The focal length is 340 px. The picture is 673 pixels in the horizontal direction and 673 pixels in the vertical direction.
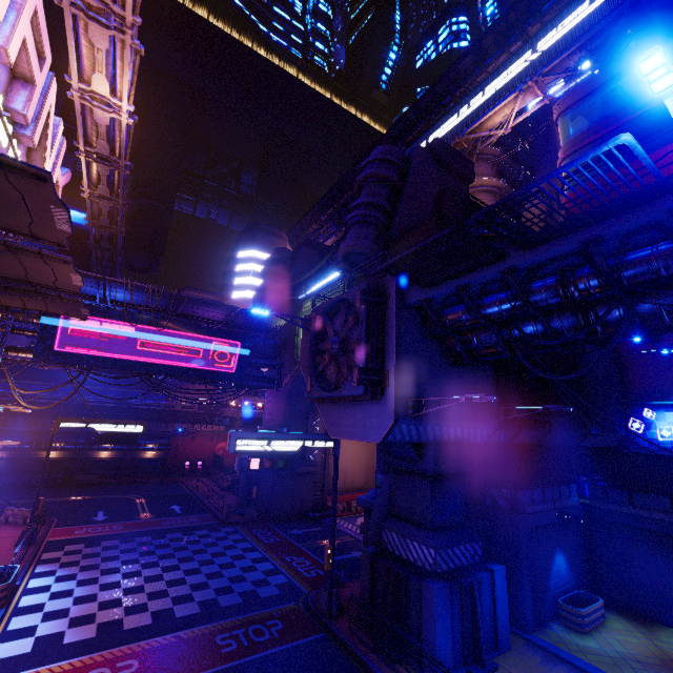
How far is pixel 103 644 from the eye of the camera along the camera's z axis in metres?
11.9

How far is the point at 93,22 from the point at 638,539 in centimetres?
3337

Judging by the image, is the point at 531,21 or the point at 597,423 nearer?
the point at 597,423

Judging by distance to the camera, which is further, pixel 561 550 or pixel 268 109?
pixel 268 109

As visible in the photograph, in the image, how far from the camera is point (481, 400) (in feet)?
30.7

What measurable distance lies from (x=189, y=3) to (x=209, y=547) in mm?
102131

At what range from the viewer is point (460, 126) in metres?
37.5

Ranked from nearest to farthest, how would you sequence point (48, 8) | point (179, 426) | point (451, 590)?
1. point (451, 590)
2. point (179, 426)
3. point (48, 8)

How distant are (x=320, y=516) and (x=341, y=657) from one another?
17.3 m

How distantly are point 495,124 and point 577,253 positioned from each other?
3637 cm

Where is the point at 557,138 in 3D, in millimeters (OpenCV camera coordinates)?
(27546, -24667, 41875)

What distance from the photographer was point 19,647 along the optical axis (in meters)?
11.5

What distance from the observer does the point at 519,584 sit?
45.0ft

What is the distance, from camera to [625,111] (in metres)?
25.8

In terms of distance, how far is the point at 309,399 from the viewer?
14.6 meters

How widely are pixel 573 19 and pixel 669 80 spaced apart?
121 ft

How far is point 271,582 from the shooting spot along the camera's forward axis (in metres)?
17.1

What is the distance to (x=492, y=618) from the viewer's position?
12.4 meters

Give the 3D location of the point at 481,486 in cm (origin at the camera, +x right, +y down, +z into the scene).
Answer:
(702, 728, 1634)

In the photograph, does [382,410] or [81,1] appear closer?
[382,410]

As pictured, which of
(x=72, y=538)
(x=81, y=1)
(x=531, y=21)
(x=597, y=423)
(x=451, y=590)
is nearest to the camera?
(x=451, y=590)

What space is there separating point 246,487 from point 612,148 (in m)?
32.7

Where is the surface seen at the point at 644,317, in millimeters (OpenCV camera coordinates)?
(7598, -481, 8312)
